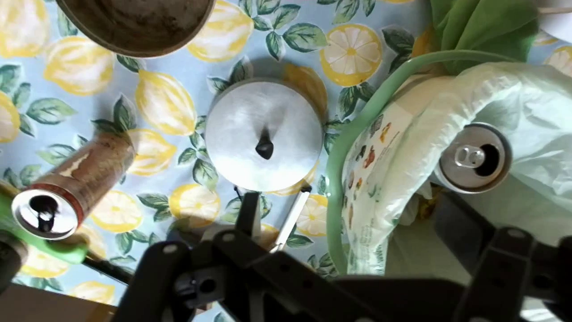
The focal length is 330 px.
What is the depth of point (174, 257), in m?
0.10
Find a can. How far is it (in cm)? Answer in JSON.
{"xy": [52, 206], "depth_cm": 30.0}
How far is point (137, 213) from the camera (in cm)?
48.1
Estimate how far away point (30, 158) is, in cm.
43.6
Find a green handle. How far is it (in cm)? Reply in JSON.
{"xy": [420, 61], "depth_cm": 31.0}
